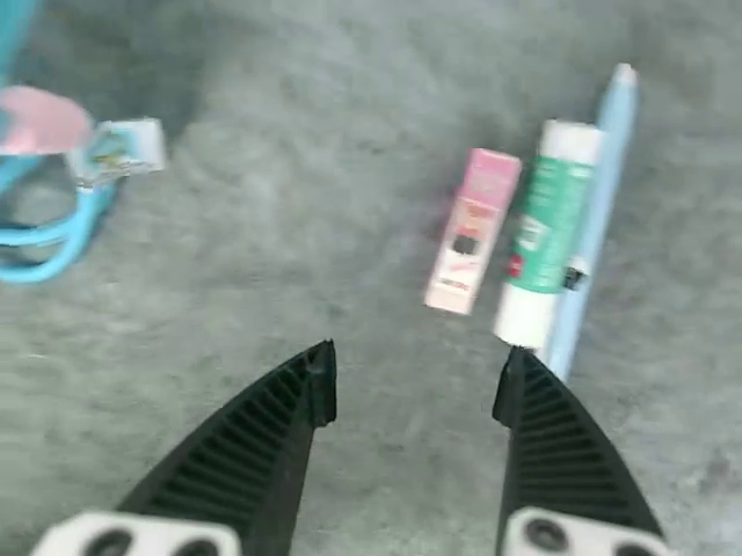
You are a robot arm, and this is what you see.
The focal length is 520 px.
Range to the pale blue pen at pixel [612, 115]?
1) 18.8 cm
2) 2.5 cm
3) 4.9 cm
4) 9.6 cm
1)
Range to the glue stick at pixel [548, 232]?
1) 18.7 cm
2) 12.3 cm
1)
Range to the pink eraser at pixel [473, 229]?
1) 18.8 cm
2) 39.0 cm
1)
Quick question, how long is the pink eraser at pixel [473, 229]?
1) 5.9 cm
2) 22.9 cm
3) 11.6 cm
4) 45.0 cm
1)
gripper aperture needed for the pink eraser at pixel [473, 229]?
1.9 cm
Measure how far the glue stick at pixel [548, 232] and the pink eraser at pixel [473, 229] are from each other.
2.7 cm
